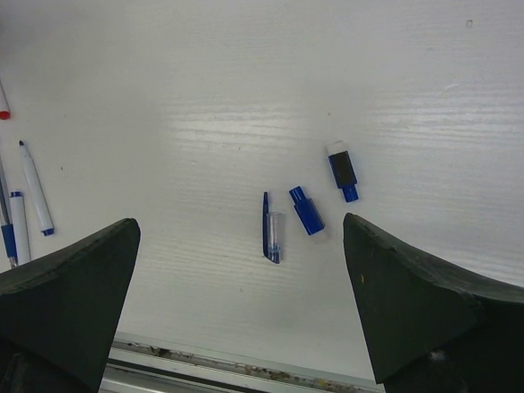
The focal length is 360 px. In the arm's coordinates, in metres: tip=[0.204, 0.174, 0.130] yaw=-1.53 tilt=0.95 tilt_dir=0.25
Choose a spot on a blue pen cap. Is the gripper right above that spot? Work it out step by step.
Blue pen cap: at (305, 208)
Where the gripper would land: (288, 213)
Gap right in the picture ≈ 0.014 m
Gap up in the picture ≈ 0.003 m
Picture right, in the arm's axes = (cos(yaw), sin(yaw)) = (cos(-1.53), sin(-1.53)) = (0.041, -0.999)
Picture up, in the arm's axes = (-sin(yaw), cos(yaw)) = (0.999, 0.041)
Move = gap right × picture right + gap up × picture up = 0.014 × (0.041, -0.999) + 0.003 × (0.999, 0.041) = (0.004, -0.014) m
New position = tip + move = (0.204, 0.174) + (0.004, -0.014) = (0.208, 0.160) m
Length of the move = √(0.004² + (-0.014)²) = 0.015 m
Lined up (within 0.02 m)? 0.015 < 0.02, so yes
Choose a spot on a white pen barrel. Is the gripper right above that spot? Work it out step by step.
White pen barrel: at (38, 197)
Where the gripper would land: (288, 213)
Gap right in the picture ≈ -0.221 m
Gap up in the picture ≈ 0.013 m
Picture right, in the arm's axes = (cos(yaw), sin(yaw)) = (cos(-1.53), sin(-1.53)) = (0.041, -0.999)
Picture up, in the arm's axes = (-sin(yaw), cos(yaw)) = (0.999, 0.041)
Move = gap right × picture right + gap up × picture up = -0.221 × (0.041, -0.999) + 0.013 × (0.999, 0.041) = (0.004, 0.221) m
New position = tip + move = (0.204, 0.174) + (0.004, 0.221) = (0.208, 0.395) m
Length of the move = √(0.004² + 0.221²) = 0.221 m
Lined up (within 0.02 m)? 0.221 ≥ 0.02, so no
